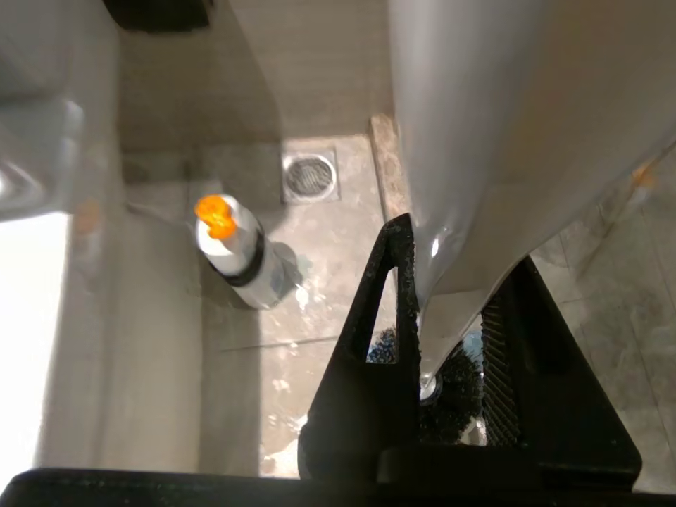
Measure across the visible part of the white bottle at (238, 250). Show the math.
Real span ≈ 7.4 cm
Edges: (215, 268), (263, 232)
Span in pixels = sqrt((263 - 215)^2 + (268 - 232)^2) = 60 px
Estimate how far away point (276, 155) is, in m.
0.815
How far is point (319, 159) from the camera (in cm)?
82.0
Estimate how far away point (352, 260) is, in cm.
75.4
